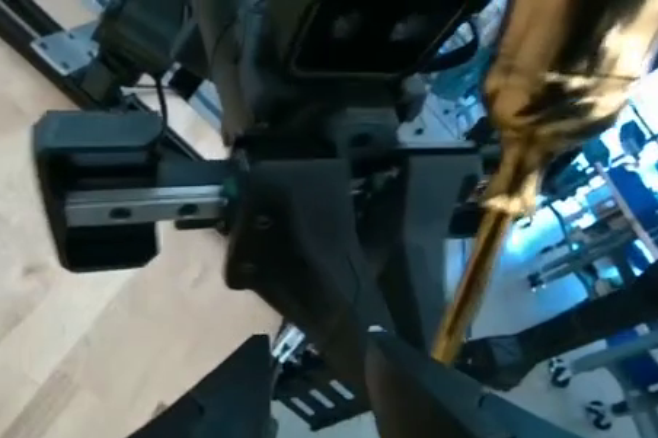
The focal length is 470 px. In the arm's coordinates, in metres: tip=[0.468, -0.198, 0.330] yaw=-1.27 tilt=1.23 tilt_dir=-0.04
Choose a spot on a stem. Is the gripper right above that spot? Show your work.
Stem: pixel (470, 284)
Spot straight below the gripper: below the image
Gap right in the image ≈ 0.009 m
Gap up in the image ≈ 0.003 m
Image right, in the arm's axes = (cos(yaw), sin(yaw)) = (cos(-1.27), sin(-1.27)) = (0.296, -0.955)
Image up, in the arm's axes = (-sin(yaw), cos(yaw)) = (0.955, 0.296)
Move = gap right · image right + gap up · image up = 0.009 · (0.296, -0.955) + 0.003 · (0.955, 0.296) = (0.006, -0.008) m
Target = tip + move = (0.468, -0.198) + (0.006, -0.008) = (0.474, -0.206) m
Distance to move = √(0.006² + (-0.008)²) = 0.010 m
Lined up (within 0.02 m)? 0.010 < 0.02, so yes
